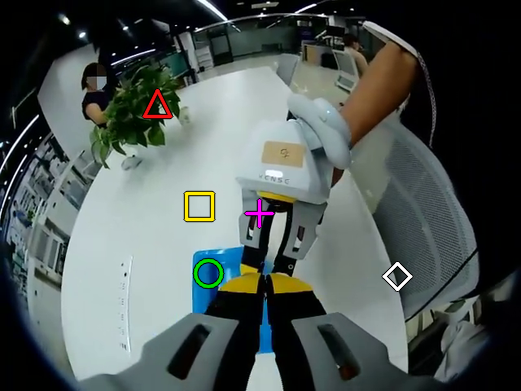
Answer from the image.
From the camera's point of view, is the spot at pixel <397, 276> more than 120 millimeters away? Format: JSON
{"estimate": true}
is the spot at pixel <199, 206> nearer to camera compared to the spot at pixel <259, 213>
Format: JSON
{"estimate": false}
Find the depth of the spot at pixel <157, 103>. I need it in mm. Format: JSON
{"estimate_mm": 412}
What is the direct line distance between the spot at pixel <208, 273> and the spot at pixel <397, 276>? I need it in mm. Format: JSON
{"estimate_mm": 397}
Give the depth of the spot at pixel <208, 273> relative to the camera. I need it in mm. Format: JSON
{"estimate_mm": 276}
